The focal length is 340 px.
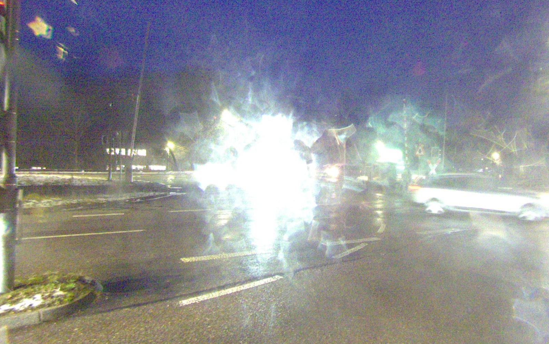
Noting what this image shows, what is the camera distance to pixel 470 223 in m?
11.6

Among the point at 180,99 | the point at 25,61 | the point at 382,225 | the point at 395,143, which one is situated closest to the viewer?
the point at 25,61

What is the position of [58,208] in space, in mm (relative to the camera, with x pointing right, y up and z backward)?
(-7462, -1215, -11644)

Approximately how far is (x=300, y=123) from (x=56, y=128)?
37.6 metres

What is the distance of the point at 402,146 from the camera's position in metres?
21.7

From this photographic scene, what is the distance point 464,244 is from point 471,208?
1.21 metres

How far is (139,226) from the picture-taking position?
8469mm

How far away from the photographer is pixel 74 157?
145ft

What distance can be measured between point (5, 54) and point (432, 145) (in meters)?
21.4

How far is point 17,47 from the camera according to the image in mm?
3727

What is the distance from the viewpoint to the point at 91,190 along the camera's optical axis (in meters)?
17.7

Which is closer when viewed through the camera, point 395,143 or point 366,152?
point 395,143

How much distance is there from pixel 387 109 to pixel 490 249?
40.7 feet

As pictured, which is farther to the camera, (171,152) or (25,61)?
(171,152)

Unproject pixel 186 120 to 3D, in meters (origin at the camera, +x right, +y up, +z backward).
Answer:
(-12.41, 6.99, -47.60)

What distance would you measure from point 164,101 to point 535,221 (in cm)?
4756

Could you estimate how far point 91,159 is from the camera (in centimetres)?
4587

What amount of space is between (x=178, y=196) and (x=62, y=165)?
1431 inches

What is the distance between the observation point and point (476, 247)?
1149 centimetres

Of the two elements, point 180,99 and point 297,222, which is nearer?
point 297,222

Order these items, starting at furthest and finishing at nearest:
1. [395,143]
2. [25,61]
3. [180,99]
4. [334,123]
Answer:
[334,123]
[180,99]
[395,143]
[25,61]

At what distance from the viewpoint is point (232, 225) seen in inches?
349

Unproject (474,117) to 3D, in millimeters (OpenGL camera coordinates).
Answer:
(30020, 7826, -51278)
